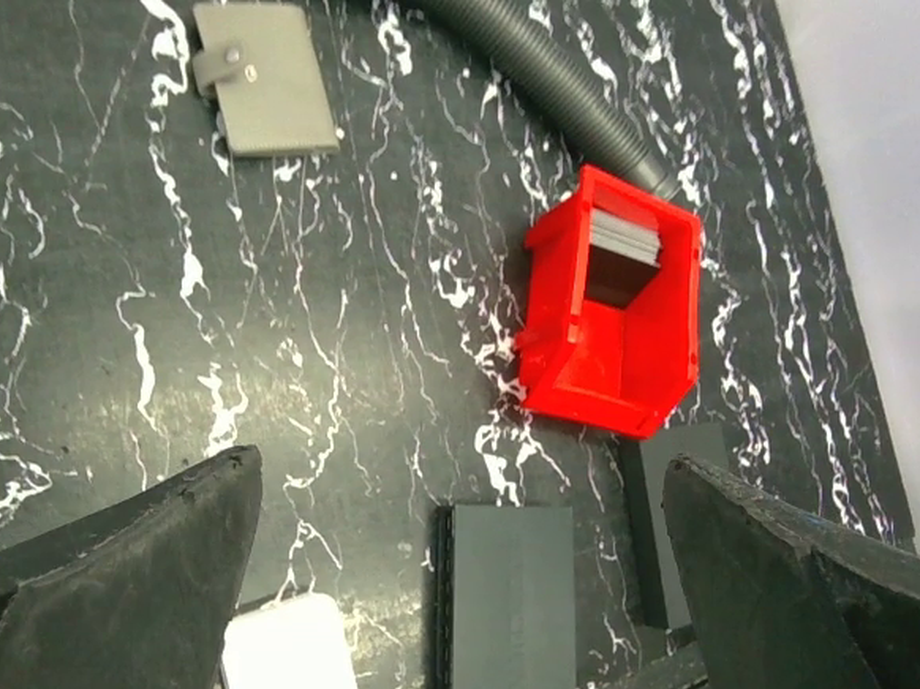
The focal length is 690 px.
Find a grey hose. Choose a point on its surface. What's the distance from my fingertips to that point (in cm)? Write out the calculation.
Where the fingertips would meet: pixel (459, 467), depth ≈ 14.9 cm
Grey hose: pixel (606, 138), depth ≈ 57.7 cm
Ahead = object depth − fingertip depth = 57.7 − 14.9 = 42.8 cm
Right of the fingertips ≈ 11.8 cm
Down from the fingertips ≈ -22.7 cm
Distance = √(ahead² + right² + down²) = √(42.8² + 11.8² + (-22.7)²) = 49.9 cm
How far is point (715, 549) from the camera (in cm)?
12.0
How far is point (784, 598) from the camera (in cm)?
9.4
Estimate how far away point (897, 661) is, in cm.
6.9
